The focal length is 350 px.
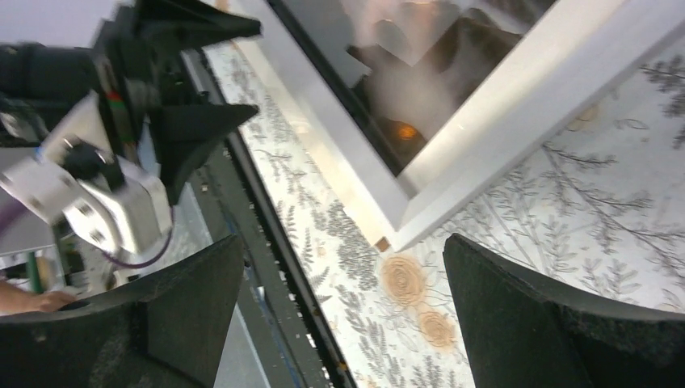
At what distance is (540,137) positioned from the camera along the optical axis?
0.176 m

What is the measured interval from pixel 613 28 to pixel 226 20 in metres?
0.229

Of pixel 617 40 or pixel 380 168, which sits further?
pixel 380 168

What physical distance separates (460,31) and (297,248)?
24.3 centimetres

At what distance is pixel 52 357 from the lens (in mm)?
54

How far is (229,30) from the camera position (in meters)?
0.236

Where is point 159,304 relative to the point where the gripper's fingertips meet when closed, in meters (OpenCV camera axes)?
(-0.044, 0.007, -0.067)

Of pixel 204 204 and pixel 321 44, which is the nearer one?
pixel 321 44

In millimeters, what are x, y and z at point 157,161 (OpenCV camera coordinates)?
(-134, -26, 248)

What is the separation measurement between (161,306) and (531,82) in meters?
0.203

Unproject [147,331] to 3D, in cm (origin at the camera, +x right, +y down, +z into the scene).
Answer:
(-4.4, 3.0, 7.8)

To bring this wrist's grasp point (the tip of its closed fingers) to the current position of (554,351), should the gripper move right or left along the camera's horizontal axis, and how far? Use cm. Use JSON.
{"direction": "right", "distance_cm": 4.3}

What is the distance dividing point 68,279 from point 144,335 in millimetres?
2320

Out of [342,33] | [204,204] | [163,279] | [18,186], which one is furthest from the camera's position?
[204,204]

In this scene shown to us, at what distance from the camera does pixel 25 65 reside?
0.623 feet

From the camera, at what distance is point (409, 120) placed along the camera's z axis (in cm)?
24.8

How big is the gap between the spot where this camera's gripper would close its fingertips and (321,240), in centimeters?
18.4

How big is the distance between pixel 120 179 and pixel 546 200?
21.8 cm

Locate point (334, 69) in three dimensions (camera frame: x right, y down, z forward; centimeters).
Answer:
(-1.0, -10.7, 29.1)

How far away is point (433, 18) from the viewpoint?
22.6 centimetres

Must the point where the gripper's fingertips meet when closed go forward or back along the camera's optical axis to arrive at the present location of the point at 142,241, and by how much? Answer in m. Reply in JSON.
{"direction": "forward", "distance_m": 0.023}

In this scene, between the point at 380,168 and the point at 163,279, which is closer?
the point at 163,279

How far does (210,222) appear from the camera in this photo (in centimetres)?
47.7

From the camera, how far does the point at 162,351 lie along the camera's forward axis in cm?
8.4

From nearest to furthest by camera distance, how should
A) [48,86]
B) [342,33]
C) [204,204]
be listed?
[48,86], [342,33], [204,204]

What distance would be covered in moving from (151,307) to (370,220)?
0.212 m

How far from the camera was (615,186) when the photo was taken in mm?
172
